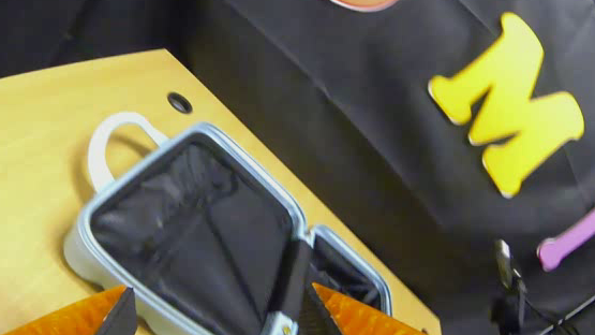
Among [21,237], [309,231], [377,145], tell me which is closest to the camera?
[21,237]

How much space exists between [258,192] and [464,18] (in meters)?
0.52

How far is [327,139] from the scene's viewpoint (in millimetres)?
668

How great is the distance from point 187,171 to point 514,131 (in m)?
0.66

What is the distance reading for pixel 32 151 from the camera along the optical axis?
0.25 meters

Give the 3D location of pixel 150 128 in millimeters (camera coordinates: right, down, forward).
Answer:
(-165, -50, 356)

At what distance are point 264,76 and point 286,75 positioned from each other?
43 mm

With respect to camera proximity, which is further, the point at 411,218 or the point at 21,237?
the point at 411,218

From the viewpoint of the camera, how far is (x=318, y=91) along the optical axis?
62.3cm

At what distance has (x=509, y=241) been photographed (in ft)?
2.50

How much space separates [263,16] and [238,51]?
0.09 m

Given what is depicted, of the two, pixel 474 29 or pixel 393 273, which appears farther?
pixel 393 273

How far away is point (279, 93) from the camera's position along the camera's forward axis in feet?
2.07

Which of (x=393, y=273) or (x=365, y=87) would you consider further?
(x=393, y=273)

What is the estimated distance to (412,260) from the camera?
31.67 inches

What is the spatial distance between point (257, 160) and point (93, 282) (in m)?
0.43

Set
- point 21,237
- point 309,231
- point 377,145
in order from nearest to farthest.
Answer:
point 21,237 < point 309,231 < point 377,145

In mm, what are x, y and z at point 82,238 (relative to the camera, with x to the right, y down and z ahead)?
(-150, 61, 201)

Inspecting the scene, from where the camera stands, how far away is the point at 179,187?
34.2 cm

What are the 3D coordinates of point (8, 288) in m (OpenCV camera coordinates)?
(-0.206, 0.109, 0.168)

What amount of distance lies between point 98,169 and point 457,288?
0.95 metres

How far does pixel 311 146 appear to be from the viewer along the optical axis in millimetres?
679

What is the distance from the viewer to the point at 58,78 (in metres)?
0.33
